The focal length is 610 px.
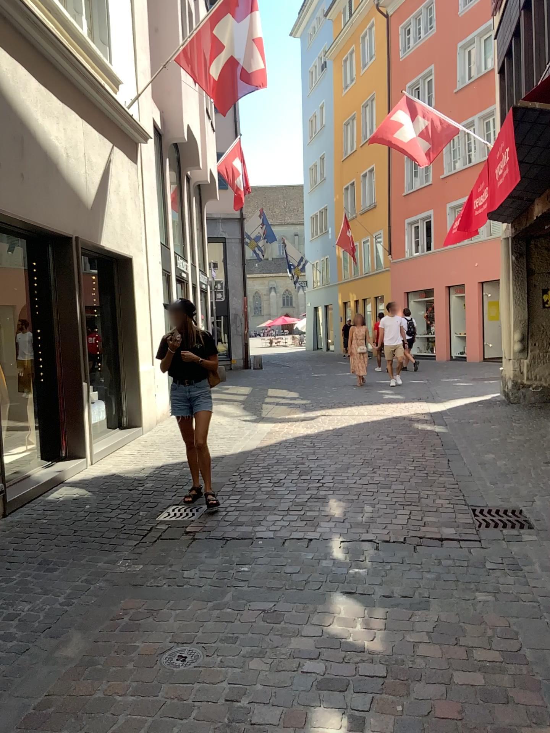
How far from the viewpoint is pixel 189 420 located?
4.87 meters

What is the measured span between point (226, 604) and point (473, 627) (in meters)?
1.18

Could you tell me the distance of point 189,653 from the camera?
103 inches

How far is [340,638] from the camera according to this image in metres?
2.68

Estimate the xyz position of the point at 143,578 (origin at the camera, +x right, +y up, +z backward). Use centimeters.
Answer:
(-75, -121, -346)

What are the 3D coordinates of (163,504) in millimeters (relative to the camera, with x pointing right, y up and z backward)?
(-890, -1101, -4824)

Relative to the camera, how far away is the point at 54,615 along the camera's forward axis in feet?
10.0

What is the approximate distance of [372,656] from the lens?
2.53m

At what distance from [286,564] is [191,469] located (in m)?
1.53

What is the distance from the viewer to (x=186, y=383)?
4.86 m

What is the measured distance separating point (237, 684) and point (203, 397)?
275 cm

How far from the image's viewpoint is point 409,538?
3908 mm

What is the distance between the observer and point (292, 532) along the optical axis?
161 inches

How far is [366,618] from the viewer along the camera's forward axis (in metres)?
2.85

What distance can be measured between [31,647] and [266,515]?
1.98 metres

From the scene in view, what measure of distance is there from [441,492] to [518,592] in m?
1.78

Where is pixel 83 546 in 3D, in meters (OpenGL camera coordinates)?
(-1.25, -1.18, -3.96)
